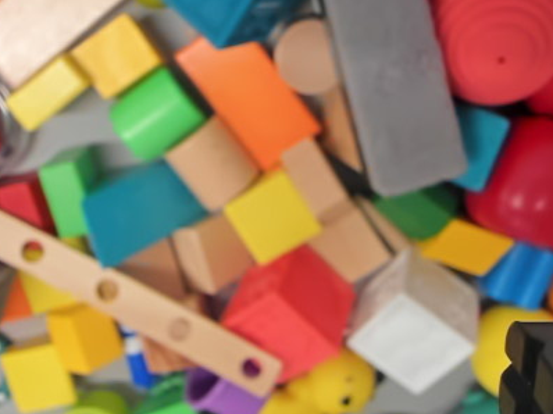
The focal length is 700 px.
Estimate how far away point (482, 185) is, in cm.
39.9
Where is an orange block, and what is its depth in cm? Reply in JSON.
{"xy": [238, 78], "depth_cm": 42.4}
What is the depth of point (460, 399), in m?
0.501
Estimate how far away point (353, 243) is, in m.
0.449
